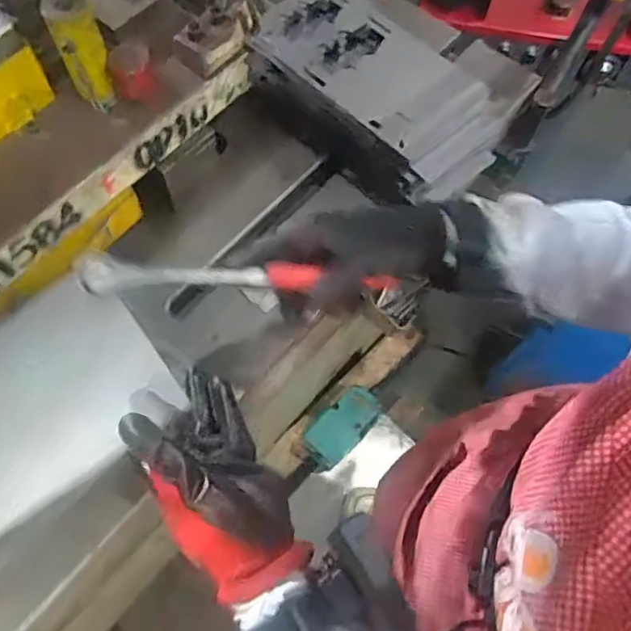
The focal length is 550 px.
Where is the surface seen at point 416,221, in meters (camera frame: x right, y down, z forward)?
(0.071, -0.067, 0.393)

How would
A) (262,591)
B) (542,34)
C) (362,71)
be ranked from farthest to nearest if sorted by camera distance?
(542,34) > (362,71) > (262,591)

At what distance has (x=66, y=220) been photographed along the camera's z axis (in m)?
0.51

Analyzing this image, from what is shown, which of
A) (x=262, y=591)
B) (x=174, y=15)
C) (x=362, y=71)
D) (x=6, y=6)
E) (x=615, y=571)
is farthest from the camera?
(x=362, y=71)

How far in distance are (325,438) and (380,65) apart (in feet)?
2.79

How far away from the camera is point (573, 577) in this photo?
9.18 inches

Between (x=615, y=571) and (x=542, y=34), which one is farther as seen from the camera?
(x=542, y=34)

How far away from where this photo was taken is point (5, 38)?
1.476 ft

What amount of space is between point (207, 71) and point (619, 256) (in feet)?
1.32

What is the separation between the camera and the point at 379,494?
0.80 m

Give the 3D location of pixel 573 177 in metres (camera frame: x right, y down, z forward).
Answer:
(0.701, -0.382, 1.531)

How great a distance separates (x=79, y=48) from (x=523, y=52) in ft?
3.40

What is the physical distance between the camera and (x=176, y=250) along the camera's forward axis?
626mm

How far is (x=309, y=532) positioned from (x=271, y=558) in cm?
92.8

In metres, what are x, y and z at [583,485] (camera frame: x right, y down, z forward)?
(0.112, 0.070, 0.244)

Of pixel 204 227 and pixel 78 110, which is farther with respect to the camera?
pixel 204 227

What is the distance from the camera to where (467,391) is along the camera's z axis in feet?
4.75

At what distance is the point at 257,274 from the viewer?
37.7 cm

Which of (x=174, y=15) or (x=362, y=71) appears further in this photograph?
(x=362, y=71)

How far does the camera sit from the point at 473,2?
1.12m

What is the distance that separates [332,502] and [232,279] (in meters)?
1.00

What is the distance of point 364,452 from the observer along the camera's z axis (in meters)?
1.35

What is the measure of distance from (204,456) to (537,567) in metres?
0.23
